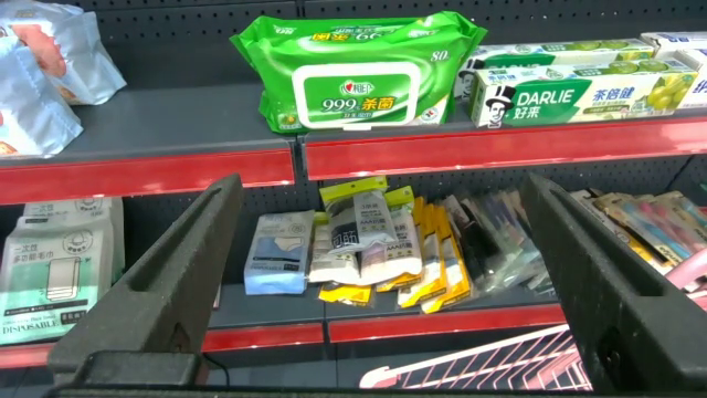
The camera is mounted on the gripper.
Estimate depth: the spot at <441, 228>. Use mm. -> It's roughly 807 mm from the lens.
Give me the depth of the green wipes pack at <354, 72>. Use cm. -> Depth: 32.2 cm.
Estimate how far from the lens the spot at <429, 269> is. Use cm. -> Roughly 74.9 cm.
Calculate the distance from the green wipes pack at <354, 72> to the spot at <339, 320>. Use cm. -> The distance is about 51.4 cm.
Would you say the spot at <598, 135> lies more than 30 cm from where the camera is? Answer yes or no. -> yes
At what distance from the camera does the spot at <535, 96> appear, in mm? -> Its depth is about 372 mm.
